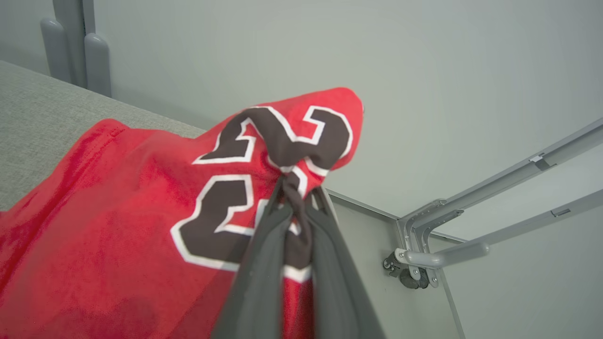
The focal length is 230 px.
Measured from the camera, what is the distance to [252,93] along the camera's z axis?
0.477 metres

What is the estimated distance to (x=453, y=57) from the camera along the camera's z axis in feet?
1.282

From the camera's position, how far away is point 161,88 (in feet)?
1.532

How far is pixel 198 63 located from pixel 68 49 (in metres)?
0.224

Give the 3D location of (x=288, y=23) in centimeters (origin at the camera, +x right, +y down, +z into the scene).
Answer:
(-2.0, -23.6, 37.6)

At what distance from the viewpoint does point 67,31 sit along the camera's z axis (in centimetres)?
36.7

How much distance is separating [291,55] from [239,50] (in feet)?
0.308

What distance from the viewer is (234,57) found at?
1.376 ft

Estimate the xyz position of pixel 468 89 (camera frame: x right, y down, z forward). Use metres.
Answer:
(0.323, -0.149, 0.433)

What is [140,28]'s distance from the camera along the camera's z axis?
1.230 feet

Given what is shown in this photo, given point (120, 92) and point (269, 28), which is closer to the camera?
point (269, 28)

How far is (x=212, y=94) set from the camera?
47.8cm

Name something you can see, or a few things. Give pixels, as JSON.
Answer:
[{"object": "desk", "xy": [33, 108]}, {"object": "garment", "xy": [118, 212]}]

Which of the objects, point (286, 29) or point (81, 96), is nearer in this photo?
point (81, 96)

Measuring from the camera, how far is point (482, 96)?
17.43 inches

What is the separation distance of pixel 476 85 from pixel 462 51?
0.084 metres

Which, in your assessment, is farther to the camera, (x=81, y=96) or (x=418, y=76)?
(x=418, y=76)

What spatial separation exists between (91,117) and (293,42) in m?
0.315
